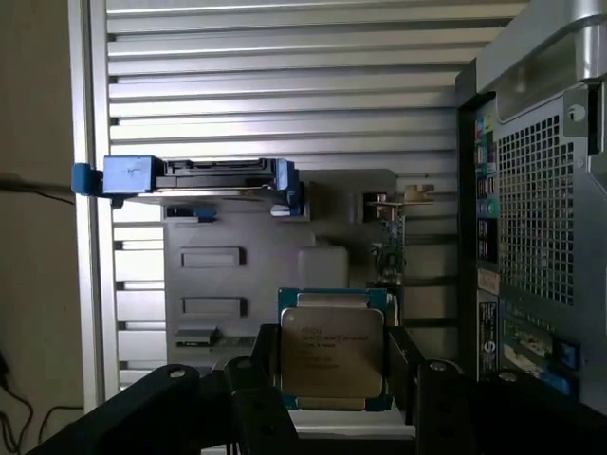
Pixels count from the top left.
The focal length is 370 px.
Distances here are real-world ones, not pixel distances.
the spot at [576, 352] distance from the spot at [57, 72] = 1.489 metres
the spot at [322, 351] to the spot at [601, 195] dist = 0.160 metres
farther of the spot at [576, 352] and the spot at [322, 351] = the spot at [576, 352]
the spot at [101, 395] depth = 0.370 metres
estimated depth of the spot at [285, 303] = 0.144 metres
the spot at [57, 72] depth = 1.194 metres
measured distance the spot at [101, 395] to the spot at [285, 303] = 0.329 metres
